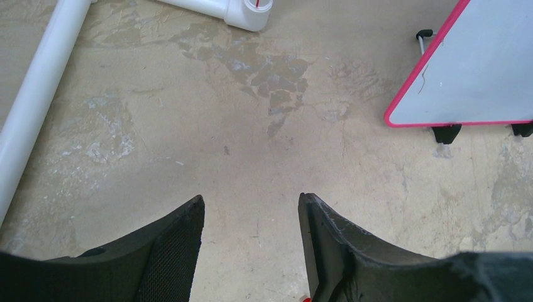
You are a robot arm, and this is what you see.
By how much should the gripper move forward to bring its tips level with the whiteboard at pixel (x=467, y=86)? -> Along the tool axis, the whiteboard at pixel (x=467, y=86) sits beyond the tool tip by 17.7 centimetres.
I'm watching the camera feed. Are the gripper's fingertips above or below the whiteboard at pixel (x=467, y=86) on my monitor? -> In the camera image, the gripper's fingertips are below the whiteboard at pixel (x=467, y=86).
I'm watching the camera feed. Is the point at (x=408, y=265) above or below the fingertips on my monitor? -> In the shot, the point at (x=408, y=265) is below the fingertips.
